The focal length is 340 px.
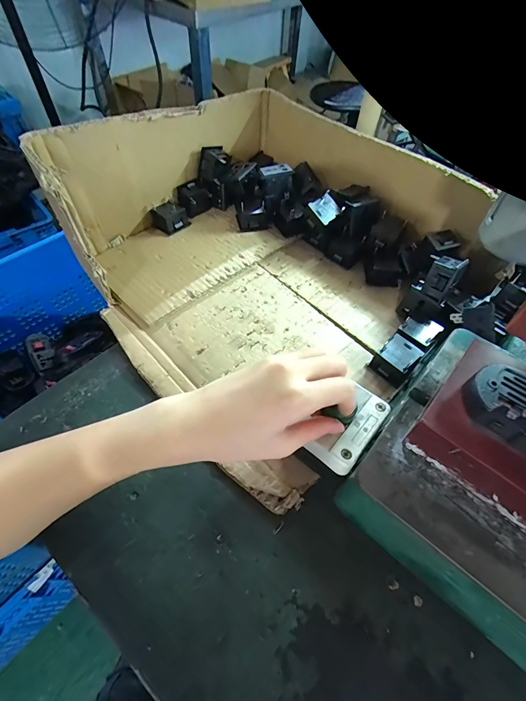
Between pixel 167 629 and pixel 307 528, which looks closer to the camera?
pixel 167 629

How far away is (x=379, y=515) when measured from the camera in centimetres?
23.2

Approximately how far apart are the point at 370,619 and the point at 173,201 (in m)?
0.504

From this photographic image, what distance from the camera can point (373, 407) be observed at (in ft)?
0.898

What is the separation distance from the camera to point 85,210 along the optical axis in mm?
398

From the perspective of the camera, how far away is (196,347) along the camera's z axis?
0.356 m

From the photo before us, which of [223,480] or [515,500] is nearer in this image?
[515,500]

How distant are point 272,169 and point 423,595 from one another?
19.01 inches

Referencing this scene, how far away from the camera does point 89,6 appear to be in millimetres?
1211

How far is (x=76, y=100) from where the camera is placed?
136.2cm

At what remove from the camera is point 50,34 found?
1.116 m

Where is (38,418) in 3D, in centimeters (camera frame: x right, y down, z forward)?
(-20.1, 6.1, 30.4)

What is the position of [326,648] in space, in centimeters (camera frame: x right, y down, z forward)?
(4.3, 20.2, 22.9)

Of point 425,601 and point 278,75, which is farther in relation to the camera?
point 278,75

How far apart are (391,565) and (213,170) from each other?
0.486 meters

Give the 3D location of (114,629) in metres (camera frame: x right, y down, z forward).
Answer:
(-0.099, 0.186, 0.226)

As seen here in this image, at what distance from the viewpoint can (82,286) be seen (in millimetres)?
776

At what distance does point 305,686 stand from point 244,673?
40 mm

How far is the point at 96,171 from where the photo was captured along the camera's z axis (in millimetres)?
380

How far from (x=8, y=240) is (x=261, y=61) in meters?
1.928

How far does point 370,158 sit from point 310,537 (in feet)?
1.447

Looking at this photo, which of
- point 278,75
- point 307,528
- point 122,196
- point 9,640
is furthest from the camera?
point 278,75

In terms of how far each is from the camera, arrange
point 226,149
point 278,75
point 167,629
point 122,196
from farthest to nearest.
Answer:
point 278,75 > point 226,149 > point 122,196 > point 167,629
